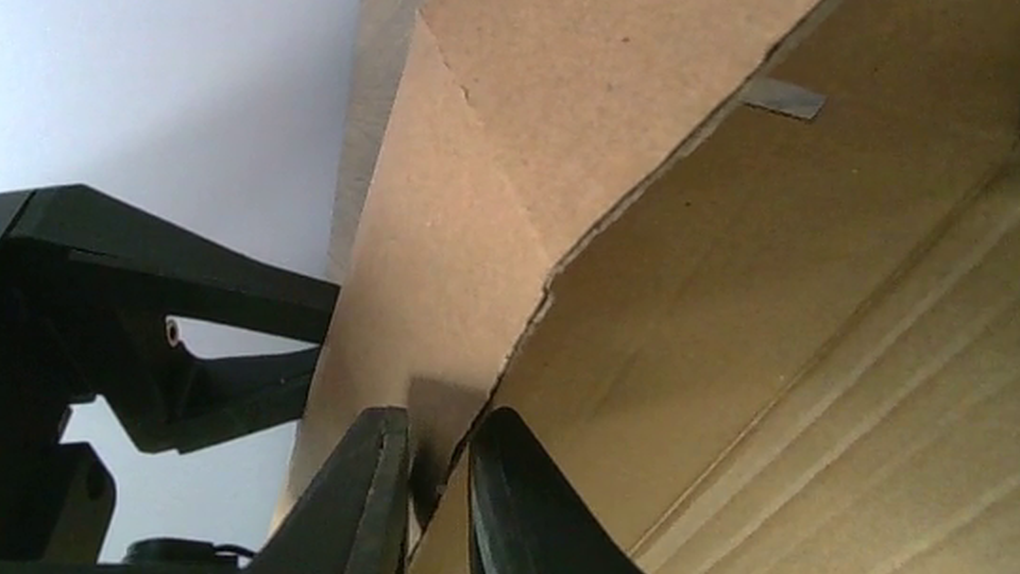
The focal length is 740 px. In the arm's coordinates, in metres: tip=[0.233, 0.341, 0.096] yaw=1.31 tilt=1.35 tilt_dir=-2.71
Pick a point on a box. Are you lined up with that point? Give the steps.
Box: pixel (599, 218)
Where the gripper would land if lowered vertically: (437, 451)
Offset right in the image ≈ 0.044 m
Offset up in the image ≈ 0.016 m
Image right, in the arm's axes = (cos(yaw), sin(yaw)) = (cos(1.31), sin(1.31)) = (0.258, 0.966)
Image up, in the arm's axes = (-sin(yaw), cos(yaw)) = (-0.966, 0.258)
Move = offset right × image right + offset up × image up = 0.044 × (0.258, 0.966) + 0.016 × (-0.966, 0.258) = (-0.004, 0.047) m
Goal = tip + move = (0.233, 0.341) + (-0.004, 0.047) = (0.229, 0.388) m
Distance to move = √((-0.004)² + 0.047²) = 0.047 m
Lined up (within 0.02 m)? 0.047 ≥ 0.02, so no
